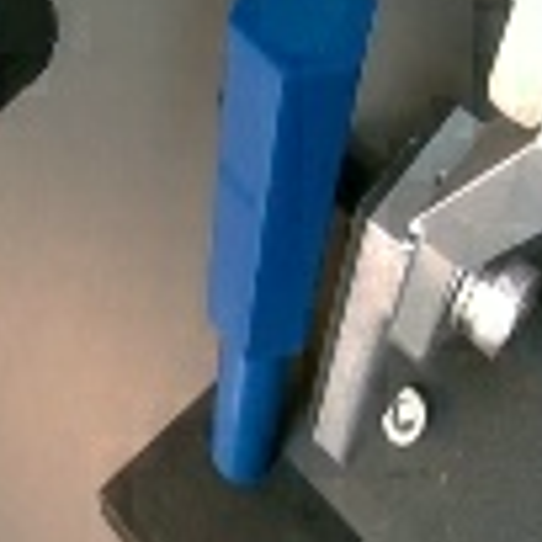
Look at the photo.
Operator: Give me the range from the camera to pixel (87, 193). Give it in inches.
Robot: 10.1 inches
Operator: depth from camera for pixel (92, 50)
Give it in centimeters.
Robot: 25.9 centimeters
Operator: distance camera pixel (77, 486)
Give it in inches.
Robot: 9.9 inches
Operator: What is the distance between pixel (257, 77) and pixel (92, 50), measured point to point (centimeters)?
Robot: 14.5 centimeters
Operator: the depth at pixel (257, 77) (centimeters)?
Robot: 12.7 centimeters
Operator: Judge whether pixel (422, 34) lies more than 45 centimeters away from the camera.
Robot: no
